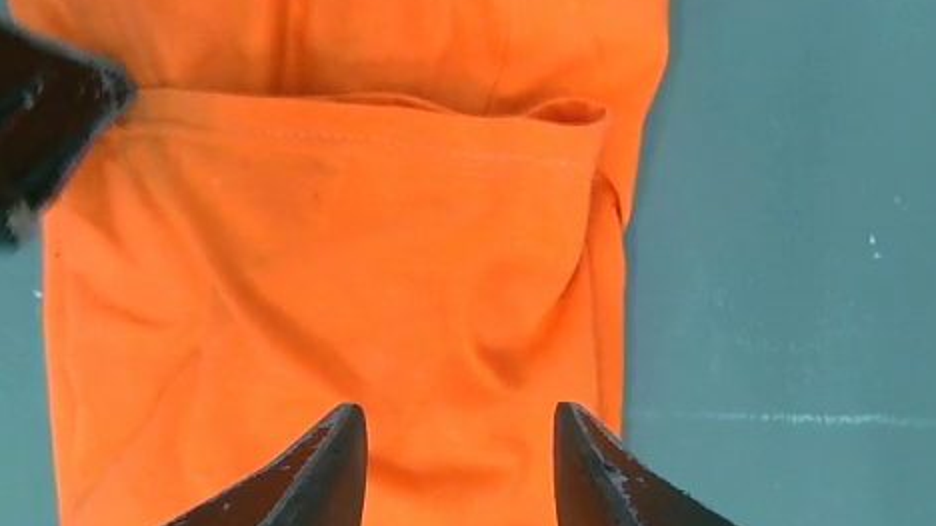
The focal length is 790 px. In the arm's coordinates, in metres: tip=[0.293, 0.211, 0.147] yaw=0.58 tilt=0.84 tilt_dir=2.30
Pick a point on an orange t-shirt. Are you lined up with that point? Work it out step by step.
Orange t-shirt: at (387, 35)
Spot straight below the gripper: (518, 359)
Error right in the image ~ -0.043 m
Error up in the image ~ 0.104 m
Image right, in the arm's axes = (cos(yaw), sin(yaw)) = (cos(0.58), sin(0.58)) = (0.836, 0.548)
Image up, in the arm's axes = (-sin(yaw), cos(yaw)) = (-0.548, 0.836)
Move = error right * image right + error up * image up = -0.043 * (0.836, 0.548) + 0.104 * (-0.548, 0.836) = (-0.093, 0.063) m
New position = tip + move = (0.293, 0.211) + (-0.093, 0.063) = (0.200, 0.274) m
Length of the move = sqrt((-0.093)**2 + 0.063**2) = 0.112 m
Lined up (within 0.02 m)? 0.112 >= 0.02, so no
